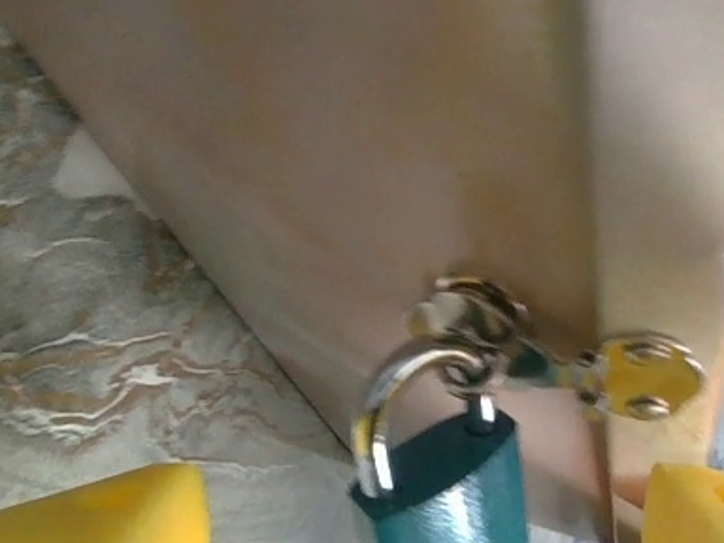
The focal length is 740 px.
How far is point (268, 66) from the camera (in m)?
0.070
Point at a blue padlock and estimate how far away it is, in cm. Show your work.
Pixel: (440, 500)
Edges: (353, 501), (521, 475)
Size in the image = √((521 − 353)² + (501 − 475)²) = 170 px
Real size ≈ 2.3 cm
Depth = focal length × real size / size in the image = 740 × 2.3 / 170 = 10.0 cm
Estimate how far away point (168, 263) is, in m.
0.122
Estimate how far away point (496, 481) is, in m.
0.097
